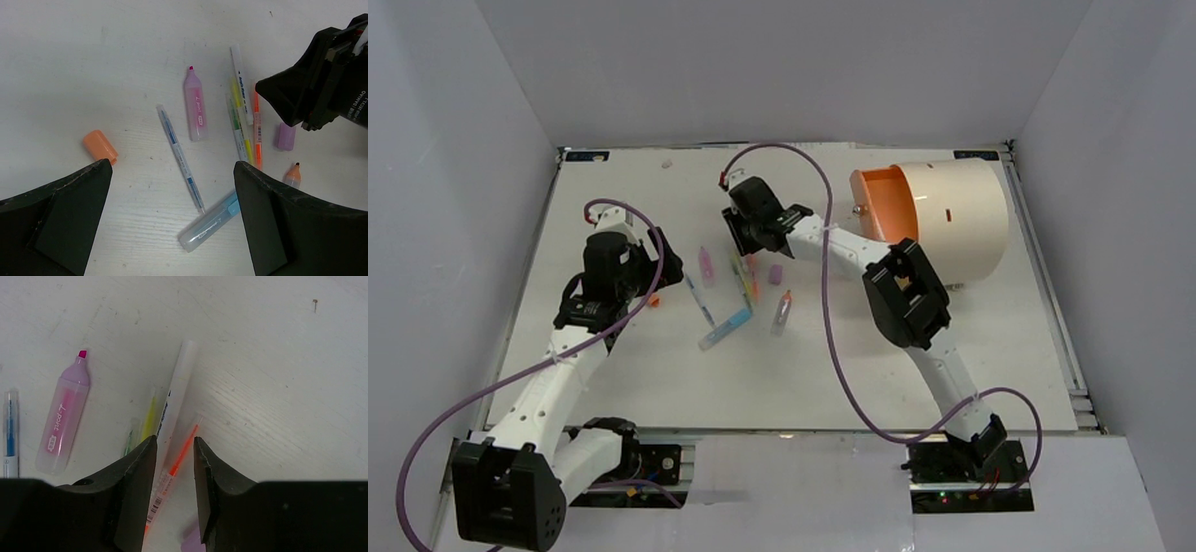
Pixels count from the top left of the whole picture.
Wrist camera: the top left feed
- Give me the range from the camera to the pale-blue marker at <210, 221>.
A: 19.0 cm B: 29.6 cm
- B
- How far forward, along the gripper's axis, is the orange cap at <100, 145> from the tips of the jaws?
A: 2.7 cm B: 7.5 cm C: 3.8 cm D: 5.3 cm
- B
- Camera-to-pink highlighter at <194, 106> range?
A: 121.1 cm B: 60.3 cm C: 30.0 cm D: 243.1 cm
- C
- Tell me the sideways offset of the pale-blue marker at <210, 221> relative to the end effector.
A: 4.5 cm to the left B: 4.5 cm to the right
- B
